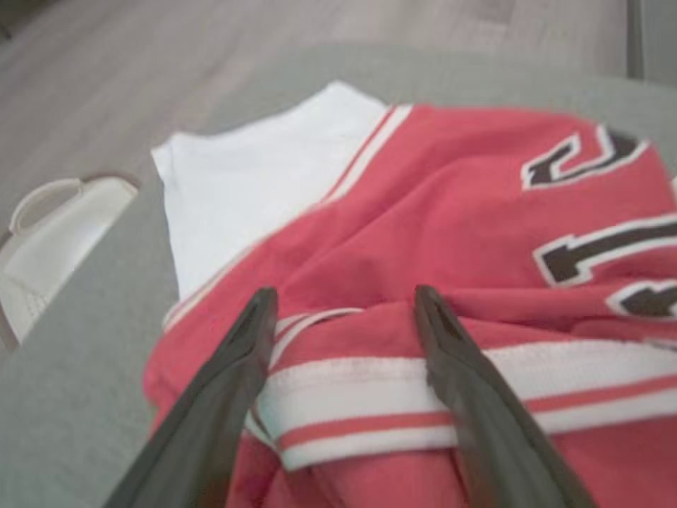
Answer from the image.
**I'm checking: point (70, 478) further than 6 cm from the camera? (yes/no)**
yes

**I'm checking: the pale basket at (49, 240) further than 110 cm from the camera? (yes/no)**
no

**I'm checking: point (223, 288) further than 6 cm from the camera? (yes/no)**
yes

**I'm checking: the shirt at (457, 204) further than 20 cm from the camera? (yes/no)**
no

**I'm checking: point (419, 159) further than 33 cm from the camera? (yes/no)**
no

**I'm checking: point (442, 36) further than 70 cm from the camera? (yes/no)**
yes

